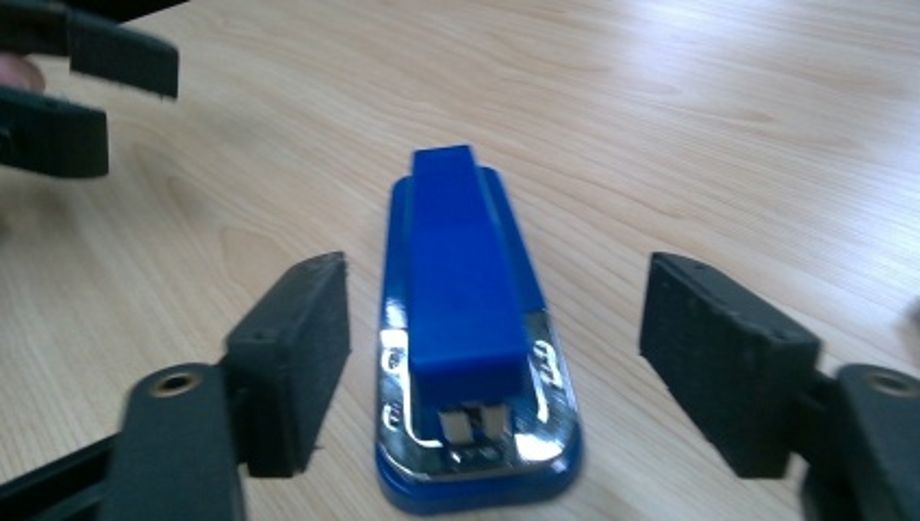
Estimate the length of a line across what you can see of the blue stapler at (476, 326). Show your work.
Actual size ~ 5.3 cm
Edge pixels: (381, 338), (549, 317)
Apparent size = sqrt((549 - 381)**2 + (338 - 317)**2) = 169 px
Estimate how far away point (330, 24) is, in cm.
36.6
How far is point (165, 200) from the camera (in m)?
0.229
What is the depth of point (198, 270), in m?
0.194
